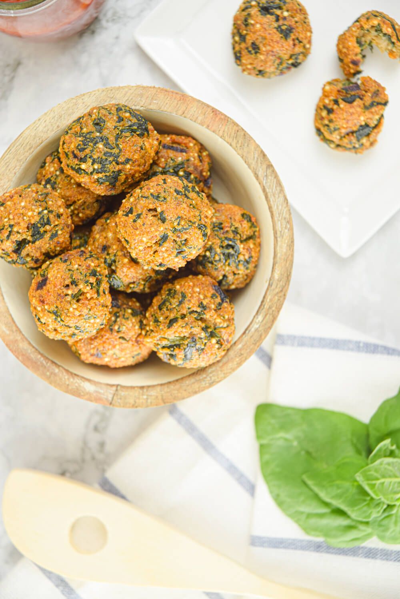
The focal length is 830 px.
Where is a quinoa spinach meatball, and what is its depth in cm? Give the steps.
Position in the image: (108, 148)
Opposite edges: (62, 166), (155, 130)
Apparent span = √((155 − 62)² + (166 − 130)²) = 100 px
Real span ≈ 4.6 cm
Distance = focal length × real span ÷ apparent span = 830 × 4.6 ÷ 100 = 38.2 cm
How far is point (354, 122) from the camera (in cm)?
47.5
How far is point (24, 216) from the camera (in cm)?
38.4
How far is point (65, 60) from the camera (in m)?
0.499
